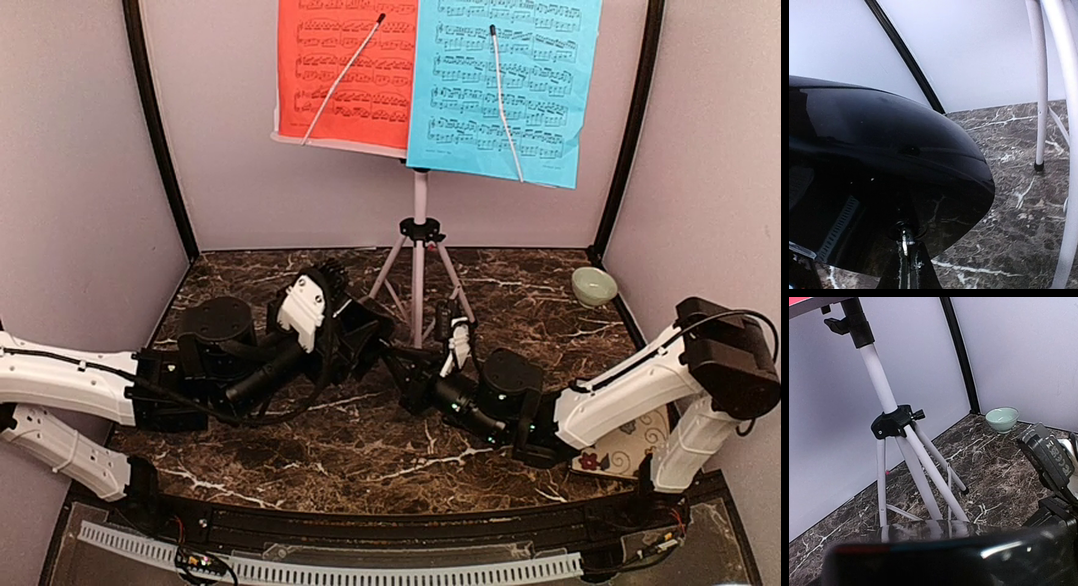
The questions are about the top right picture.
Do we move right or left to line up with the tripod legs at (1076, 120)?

right

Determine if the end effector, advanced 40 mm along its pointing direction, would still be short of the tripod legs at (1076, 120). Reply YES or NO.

NO.

